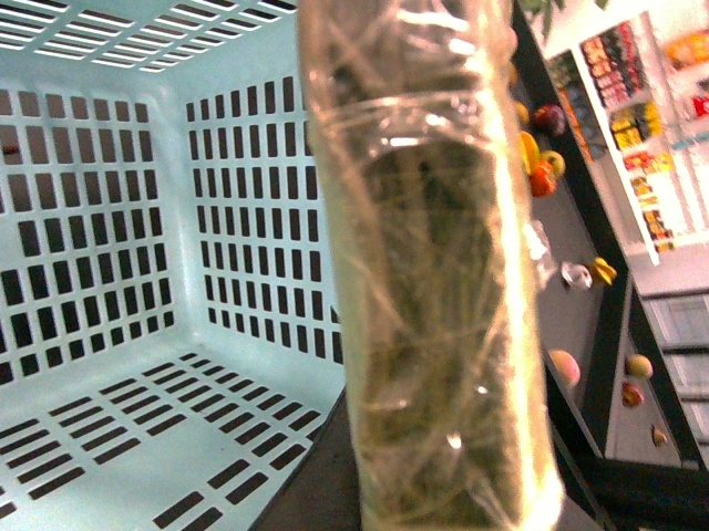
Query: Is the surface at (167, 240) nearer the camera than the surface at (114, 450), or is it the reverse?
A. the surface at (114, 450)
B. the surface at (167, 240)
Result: A
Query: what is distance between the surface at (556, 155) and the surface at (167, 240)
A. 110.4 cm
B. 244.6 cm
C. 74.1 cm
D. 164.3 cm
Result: A
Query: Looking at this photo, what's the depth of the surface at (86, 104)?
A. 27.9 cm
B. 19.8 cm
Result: A
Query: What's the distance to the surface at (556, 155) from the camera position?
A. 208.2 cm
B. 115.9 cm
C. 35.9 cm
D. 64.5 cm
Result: B
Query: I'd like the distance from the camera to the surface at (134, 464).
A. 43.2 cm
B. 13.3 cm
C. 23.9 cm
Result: C
